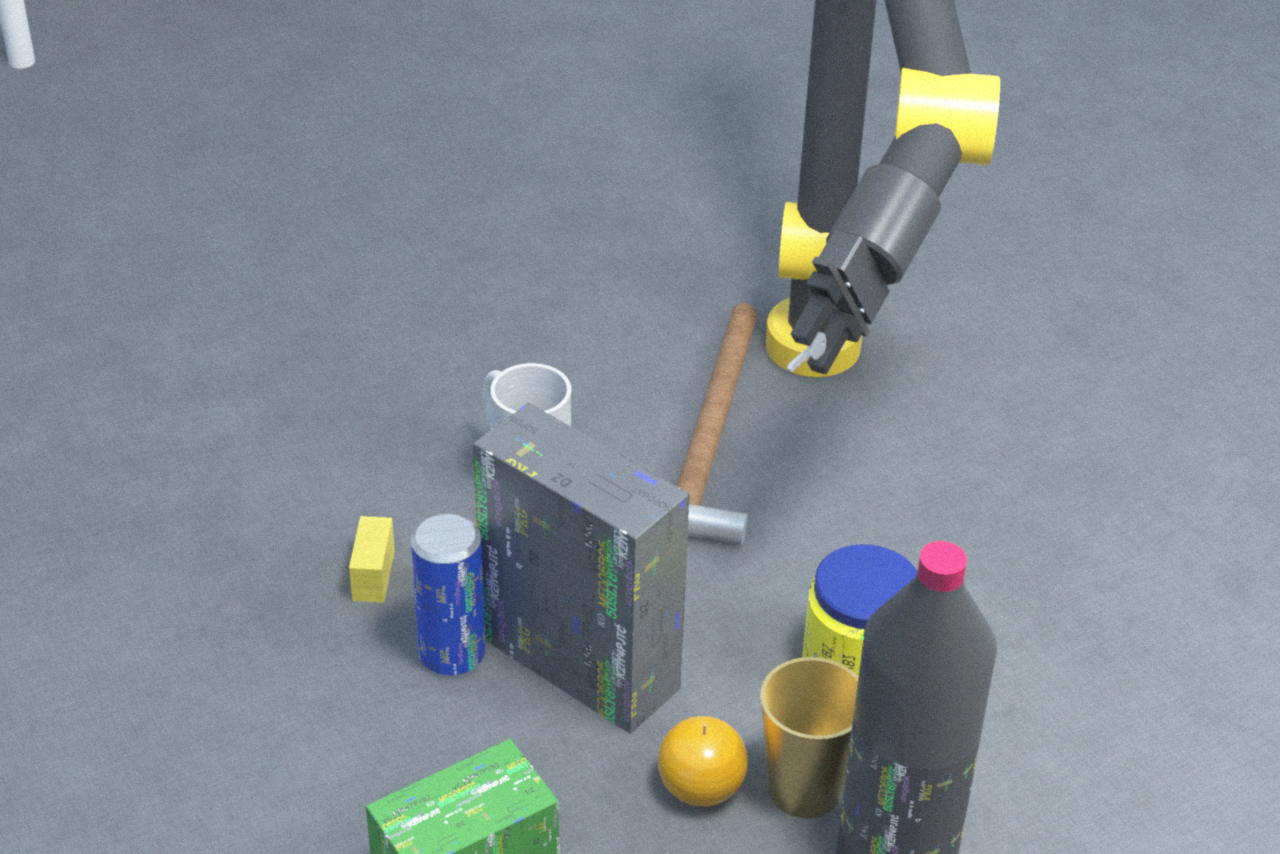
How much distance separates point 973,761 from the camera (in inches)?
58.23

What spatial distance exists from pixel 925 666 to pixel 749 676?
33.8 centimetres

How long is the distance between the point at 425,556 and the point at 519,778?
7.59 inches

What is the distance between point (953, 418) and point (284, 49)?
91.0cm

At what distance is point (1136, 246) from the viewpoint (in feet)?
7.081

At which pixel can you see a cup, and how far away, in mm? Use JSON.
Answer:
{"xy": [808, 710], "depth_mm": 1620}

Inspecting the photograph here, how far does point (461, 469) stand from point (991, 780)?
0.543 meters

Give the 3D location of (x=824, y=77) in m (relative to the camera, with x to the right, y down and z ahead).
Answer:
(0.157, -0.297, 1.842)

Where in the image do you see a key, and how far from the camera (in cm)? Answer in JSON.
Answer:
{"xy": [812, 351], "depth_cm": 157.8}

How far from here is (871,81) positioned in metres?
2.377

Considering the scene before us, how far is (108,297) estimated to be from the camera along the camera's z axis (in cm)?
206.6

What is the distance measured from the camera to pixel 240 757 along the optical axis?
164.7 cm

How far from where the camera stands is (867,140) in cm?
229.0

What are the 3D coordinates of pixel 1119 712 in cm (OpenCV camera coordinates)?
(37.6, 22.4, 169.8)

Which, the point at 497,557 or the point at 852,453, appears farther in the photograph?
the point at 852,453

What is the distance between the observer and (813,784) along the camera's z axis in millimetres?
1579

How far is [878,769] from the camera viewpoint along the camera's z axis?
1469 mm

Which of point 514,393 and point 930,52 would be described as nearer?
point 930,52

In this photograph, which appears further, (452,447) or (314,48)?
(314,48)
